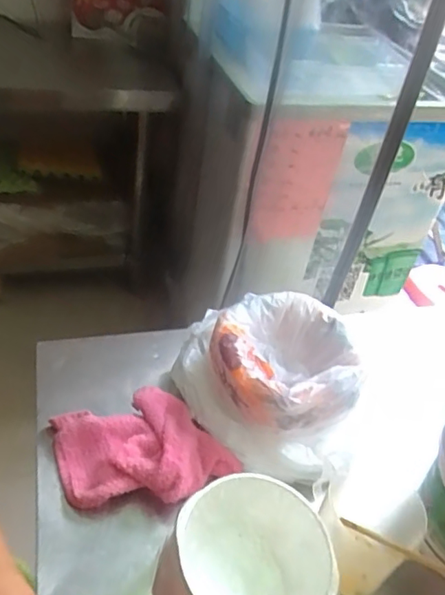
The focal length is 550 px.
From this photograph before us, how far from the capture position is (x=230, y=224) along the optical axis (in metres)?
1.48

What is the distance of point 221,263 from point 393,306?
0.53m

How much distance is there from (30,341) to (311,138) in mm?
1206

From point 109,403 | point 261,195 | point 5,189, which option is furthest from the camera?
point 5,189

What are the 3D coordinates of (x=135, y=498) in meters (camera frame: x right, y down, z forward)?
(-0.100, 0.231, 0.638)

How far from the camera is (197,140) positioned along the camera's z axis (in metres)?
1.41

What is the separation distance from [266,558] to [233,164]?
2.941 ft

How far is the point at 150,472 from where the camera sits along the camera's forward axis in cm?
61.7

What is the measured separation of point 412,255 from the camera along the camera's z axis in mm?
1536

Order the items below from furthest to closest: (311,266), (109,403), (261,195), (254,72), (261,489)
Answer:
(311,266)
(261,195)
(254,72)
(109,403)
(261,489)

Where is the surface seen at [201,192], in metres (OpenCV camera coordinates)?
(-0.058, -0.296, 1.522)

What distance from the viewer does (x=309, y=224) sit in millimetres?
1305

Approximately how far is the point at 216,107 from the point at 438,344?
1.08 meters

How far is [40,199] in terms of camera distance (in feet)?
6.12

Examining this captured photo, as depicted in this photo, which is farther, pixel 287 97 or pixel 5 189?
pixel 5 189

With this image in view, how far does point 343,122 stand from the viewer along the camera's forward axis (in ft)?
3.88

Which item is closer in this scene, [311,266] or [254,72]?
[254,72]

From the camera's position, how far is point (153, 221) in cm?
181.9

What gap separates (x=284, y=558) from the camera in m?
0.59

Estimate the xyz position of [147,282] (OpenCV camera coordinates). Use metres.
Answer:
(-0.261, -0.052, 1.890)

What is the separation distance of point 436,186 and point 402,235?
0.574 ft

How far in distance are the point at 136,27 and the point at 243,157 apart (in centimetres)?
62.2

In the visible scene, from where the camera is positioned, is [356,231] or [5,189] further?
[5,189]
